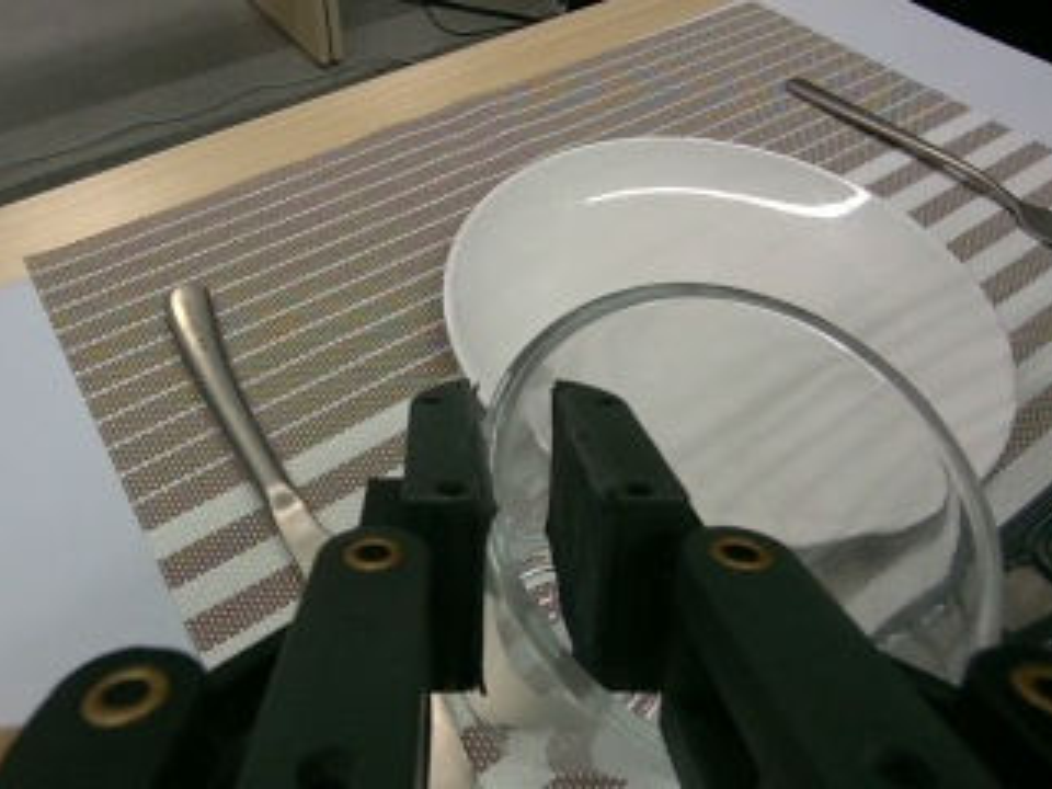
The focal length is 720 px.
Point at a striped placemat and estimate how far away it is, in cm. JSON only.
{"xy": [313, 244], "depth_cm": 30.3}
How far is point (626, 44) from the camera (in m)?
0.413
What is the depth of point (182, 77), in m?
1.657
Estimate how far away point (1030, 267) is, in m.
0.300
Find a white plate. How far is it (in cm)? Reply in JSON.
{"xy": [629, 212], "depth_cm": 30.7}
